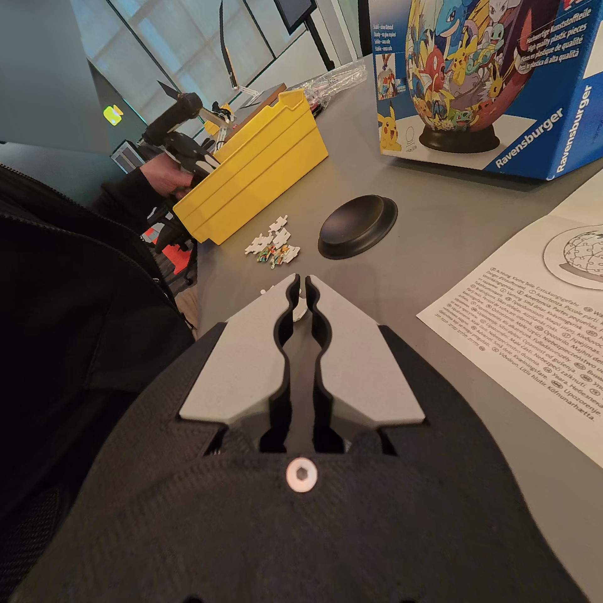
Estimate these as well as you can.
Nearer to camera: point [159, 29], or point [548, 324]?
=> Point [548, 324] is the nearer one.
What's the camera depth reading for point [421, 140]?
=> Roughly 24 cm from the viewpoint.
Estimate the camera's range to point [511, 350].
=> Estimated at 13 cm.
i need the depth for point [346, 20]
=> It's 368 cm away.
Compare the depth of point [274, 556] and point [149, 279]. Which is farther?
=> Farther: point [149, 279]
Distance from point [159, 29] to point [548, 324]?
=> Straight line: 556 cm.
What is the distance between point [511, 350] and point [346, 20], measured point to point?
=> Estimated: 545 cm.
